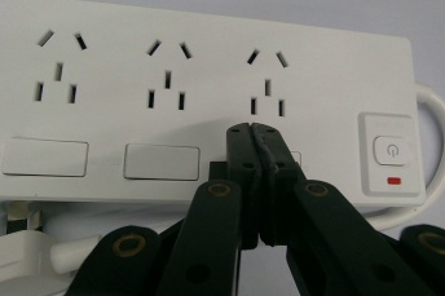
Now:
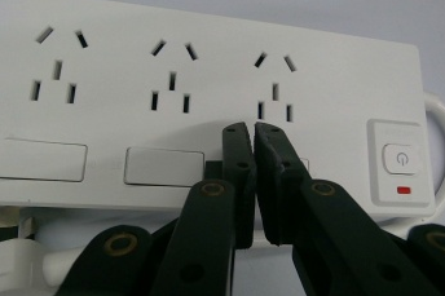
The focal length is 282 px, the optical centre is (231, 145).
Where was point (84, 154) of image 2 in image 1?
[86, 151]
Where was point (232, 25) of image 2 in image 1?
[225, 23]
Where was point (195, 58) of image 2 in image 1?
[190, 57]
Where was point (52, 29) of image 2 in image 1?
[52, 32]
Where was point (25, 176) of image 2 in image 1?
[31, 172]
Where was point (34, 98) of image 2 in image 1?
[37, 99]
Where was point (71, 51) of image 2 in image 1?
[71, 53]
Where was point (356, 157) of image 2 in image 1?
[347, 149]
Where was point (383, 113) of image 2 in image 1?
[374, 106]
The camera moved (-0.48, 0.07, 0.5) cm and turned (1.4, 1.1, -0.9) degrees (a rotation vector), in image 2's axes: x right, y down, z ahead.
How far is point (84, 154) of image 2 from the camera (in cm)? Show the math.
In image 1: (86, 151)
Lens distortion: small
Corrected for the turn = (86, 151) rotated by (-1.4, -1.1, 0.9) degrees = (79, 156)
Shift in x = 79 − 84 = -5 px, too small to triangulate
Estimated depth ≈ 10.4 cm
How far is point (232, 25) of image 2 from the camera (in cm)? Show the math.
In image 1: (225, 23)
Lens distortion: small
Corrected for the turn = (225, 23) rotated by (-1.4, -1.1, 0.9) degrees = (222, 31)
Shift in x = 222 − 232 = -10 px
Pixels from centre = 222 − 231 = -9 px
Depth = (focal length × move right − pixels from centre × move ahead) ÷ shift = (282 × (-0.48) − (-9) × 0.5) ÷ (-10) = (-135.36 − (-4.5)) ÷ (-10) = -130.86 ÷ (-10) = 13.1 cm
